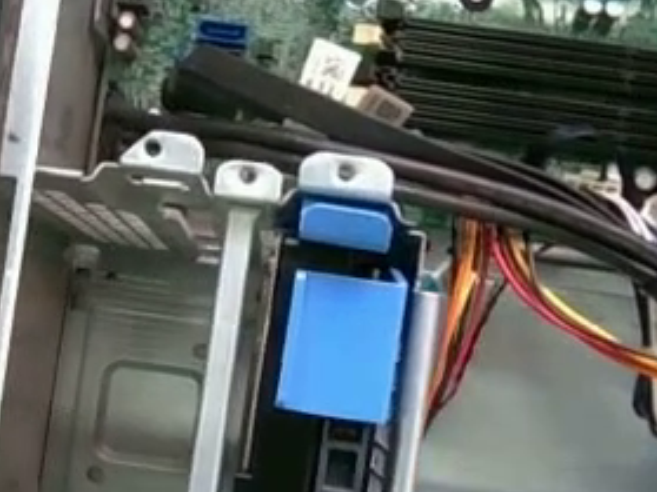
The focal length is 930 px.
Prompt: What is the true 3D distance from the spot at pixel (481,462) to the spot at pixel (389,427) in millimeters? Digits only.
Response: 156

Prompt: What distance is the spot at pixel (312,191) from the camera at in millimeters? Digits only.
Response: 173

Prompt: How far from the spot at pixel (312,191) is the spot at pixel (316,133) in millimeters? Digits only.
Response: 78

Prompt: Need to know if the spot at pixel (316,133) is further from the camera than the spot at pixel (173,389).
Response: no

Prompt: How far away from the viewer does the spot at pixel (88,399) sit in millimeters? Digits only.
Response: 314

Prompt: What's the distance from my viewpoint to the spot at pixel (481,462) in millimeters? Digits only.
Response: 326

Prompt: From the viewpoint of this shot, is the spot at pixel (389,427) under 400 mm away?
Response: yes

Prompt: Where along the depth axis is the spot at pixel (234,260), counting from the camera in millimeters? Digits only.
Response: 175

